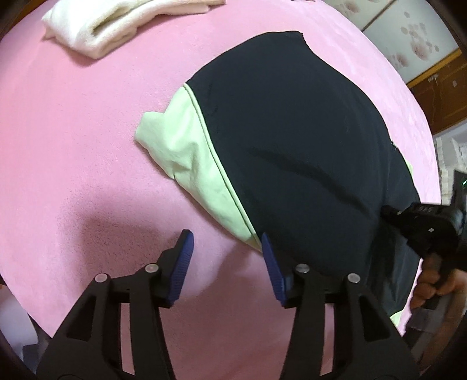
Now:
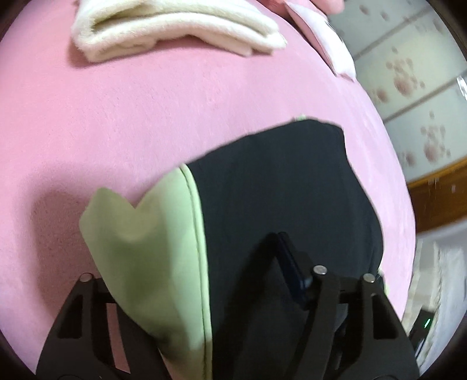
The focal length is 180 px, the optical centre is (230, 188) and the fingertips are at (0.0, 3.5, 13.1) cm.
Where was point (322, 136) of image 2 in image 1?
[283, 41]
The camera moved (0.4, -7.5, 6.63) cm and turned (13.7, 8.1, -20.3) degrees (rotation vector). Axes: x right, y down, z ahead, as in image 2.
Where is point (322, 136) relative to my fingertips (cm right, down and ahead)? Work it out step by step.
Match in image 1: (283, 41)
Lens distortion: too large to triangulate
Estimated depth ~ 21.3 cm
Right of the camera ~ 12.5 cm
Down from the camera ~ -7.0 cm
From the fingertips = (right, down, depth) - fingertips = (12.5, -7.0, 21.3) - (0.0, 3.5, 13.1) = (12.5, -10.5, 8.2) cm
Would closing now pinch that exact spot? no
